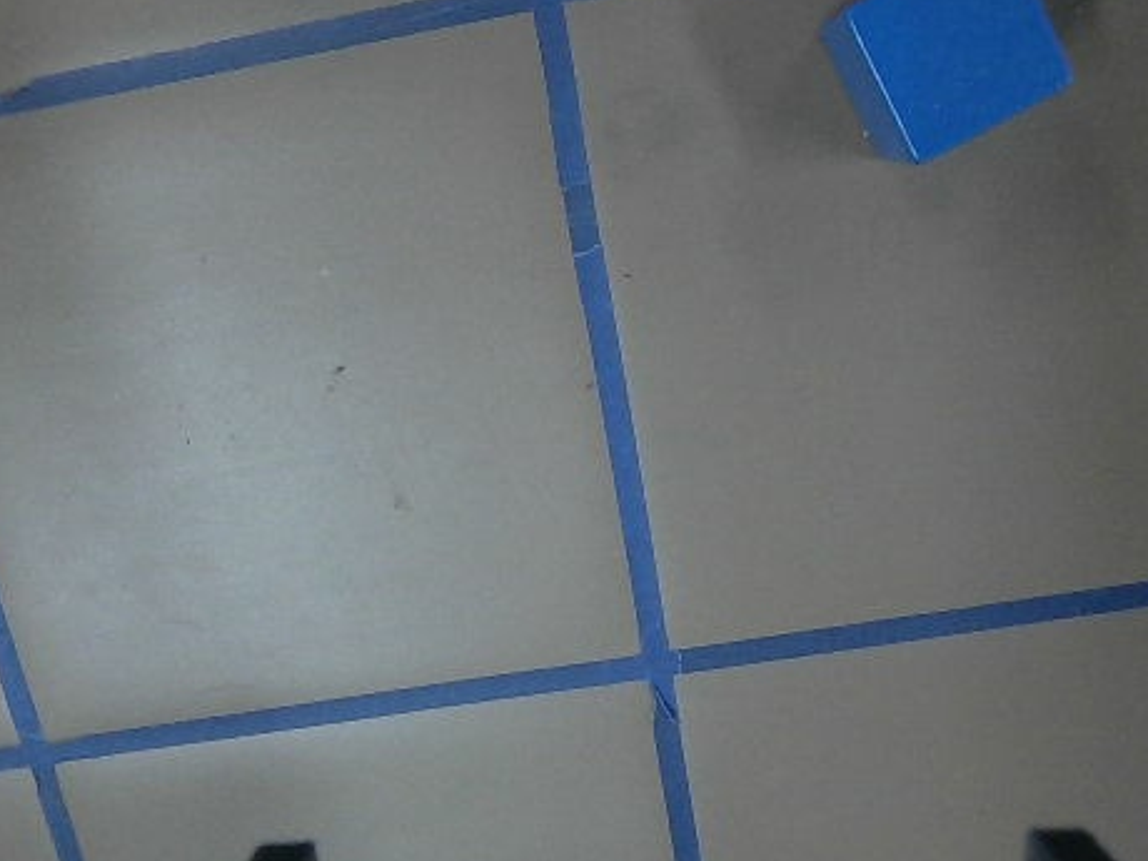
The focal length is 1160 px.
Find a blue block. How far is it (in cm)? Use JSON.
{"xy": [949, 51], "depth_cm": 32.6}
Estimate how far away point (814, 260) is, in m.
0.392
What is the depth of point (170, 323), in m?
0.407
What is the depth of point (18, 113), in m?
0.390
